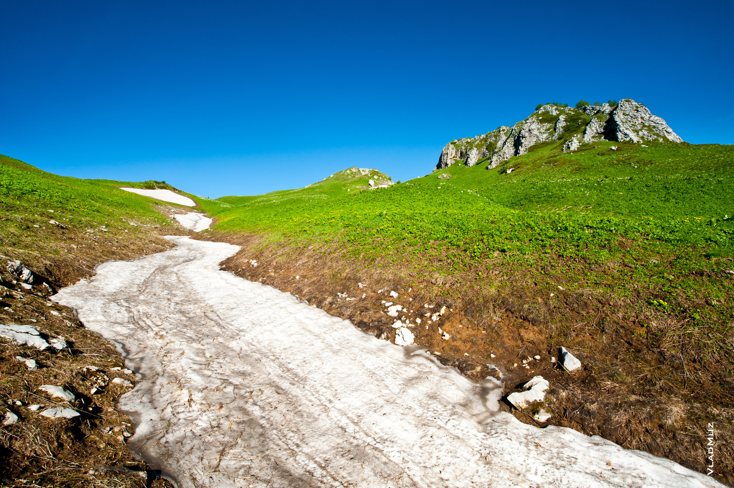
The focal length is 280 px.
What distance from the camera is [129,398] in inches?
245

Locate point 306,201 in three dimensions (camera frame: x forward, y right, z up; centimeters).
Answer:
(3975, -849, 593)

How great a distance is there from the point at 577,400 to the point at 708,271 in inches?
316

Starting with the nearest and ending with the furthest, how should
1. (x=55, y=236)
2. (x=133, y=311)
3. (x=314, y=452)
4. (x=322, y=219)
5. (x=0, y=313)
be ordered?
(x=314, y=452)
(x=0, y=313)
(x=133, y=311)
(x=55, y=236)
(x=322, y=219)

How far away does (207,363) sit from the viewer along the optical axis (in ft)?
25.5

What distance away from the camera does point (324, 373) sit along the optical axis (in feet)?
24.9

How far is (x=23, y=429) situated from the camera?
4480 millimetres

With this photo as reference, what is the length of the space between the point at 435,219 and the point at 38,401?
57.6 ft

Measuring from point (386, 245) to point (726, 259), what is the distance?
13.0m

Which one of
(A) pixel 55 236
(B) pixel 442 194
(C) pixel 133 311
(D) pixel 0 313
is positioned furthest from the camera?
(B) pixel 442 194

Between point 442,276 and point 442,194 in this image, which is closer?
point 442,276

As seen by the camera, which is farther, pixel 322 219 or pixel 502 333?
pixel 322 219

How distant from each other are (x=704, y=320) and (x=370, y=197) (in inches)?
1092

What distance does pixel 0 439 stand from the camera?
418 cm

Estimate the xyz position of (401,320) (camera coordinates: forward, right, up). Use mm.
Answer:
(10133, 1222, -2742)

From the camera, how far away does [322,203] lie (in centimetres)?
3431

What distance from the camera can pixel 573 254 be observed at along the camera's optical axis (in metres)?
12.0

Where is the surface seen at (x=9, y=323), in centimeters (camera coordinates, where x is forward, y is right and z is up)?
(725, -913, -204)

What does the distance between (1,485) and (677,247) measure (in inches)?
758

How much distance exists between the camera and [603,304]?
30.3ft

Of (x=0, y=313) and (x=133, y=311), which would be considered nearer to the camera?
(x=0, y=313)

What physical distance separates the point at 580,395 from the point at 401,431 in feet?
14.8

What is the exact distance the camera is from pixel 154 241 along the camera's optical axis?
21.9m
